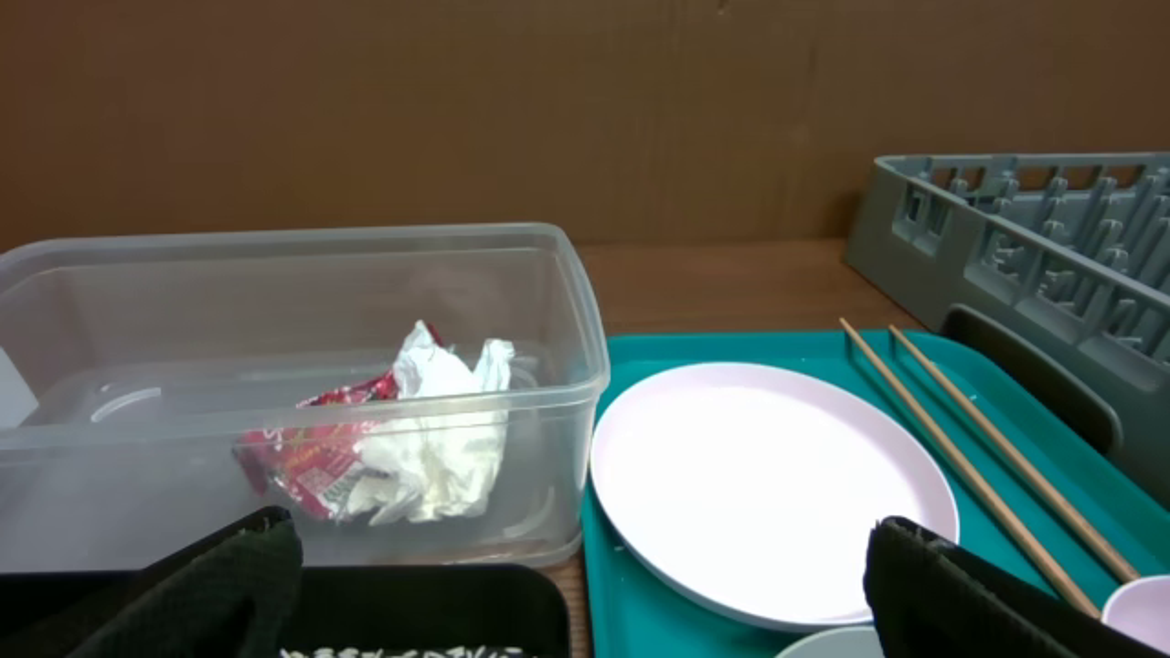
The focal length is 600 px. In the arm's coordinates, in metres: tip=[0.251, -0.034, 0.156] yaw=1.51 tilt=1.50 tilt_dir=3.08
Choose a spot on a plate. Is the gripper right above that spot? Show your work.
Plate: at (754, 466)
Going straight down, the gripper lands: below the image
Offset right in the image ≈ 0.101 m
Offset up in the image ≈ 0.185 m
Image right, in the arm's axes = (cos(yaw), sin(yaw)) = (cos(1.51), sin(1.51)) = (0.061, 0.998)
Image up, in the arm's axes = (-sin(yaw), cos(yaw)) = (-0.998, 0.061)
Move = offset right × image right + offset up × image up = 0.101 × (0.061, 0.998) + 0.185 × (-0.998, 0.061) = (-0.178, 0.112) m
New position = tip + move = (0.251, -0.034) + (-0.178, 0.112) = (0.073, 0.078) m
Distance to move = √((-0.178)² + 0.112²) = 0.210 m
Lined up (within 0.02 m)? 0.210 ≥ 0.02, so no
